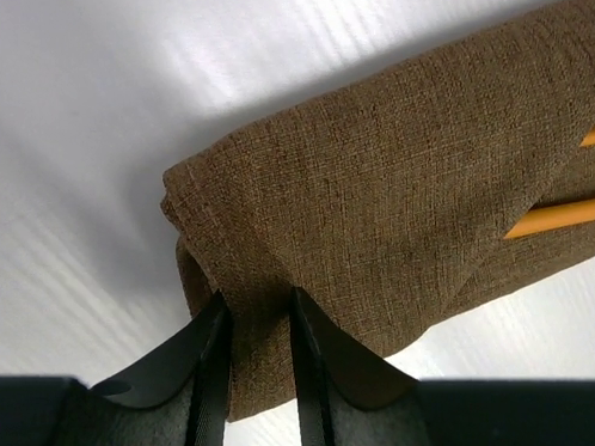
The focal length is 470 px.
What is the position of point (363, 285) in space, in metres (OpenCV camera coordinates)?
(0.021, 0.020, 0.149)

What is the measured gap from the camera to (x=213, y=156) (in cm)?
12.9

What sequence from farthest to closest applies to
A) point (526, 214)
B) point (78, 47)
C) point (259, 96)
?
1. point (526, 214)
2. point (259, 96)
3. point (78, 47)

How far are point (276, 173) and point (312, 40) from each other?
0.041 meters

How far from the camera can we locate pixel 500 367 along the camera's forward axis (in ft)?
0.717

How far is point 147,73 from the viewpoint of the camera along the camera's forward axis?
126mm

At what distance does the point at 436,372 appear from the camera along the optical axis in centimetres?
20.6

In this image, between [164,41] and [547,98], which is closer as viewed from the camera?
[164,41]

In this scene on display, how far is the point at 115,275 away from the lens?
0.142 m

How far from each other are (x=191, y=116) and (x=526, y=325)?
0.173 meters

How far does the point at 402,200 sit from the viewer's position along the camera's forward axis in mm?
144

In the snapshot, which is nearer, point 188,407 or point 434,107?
point 188,407

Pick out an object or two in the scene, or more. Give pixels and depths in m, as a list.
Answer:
- case (400, 181): 0.141 m

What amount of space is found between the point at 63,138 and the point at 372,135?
8.5cm

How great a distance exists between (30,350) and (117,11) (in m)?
0.104

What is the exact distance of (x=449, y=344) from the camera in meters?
0.202

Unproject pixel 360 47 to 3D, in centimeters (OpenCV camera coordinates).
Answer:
(1.9, -5.2, 14.3)

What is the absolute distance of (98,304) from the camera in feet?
0.470
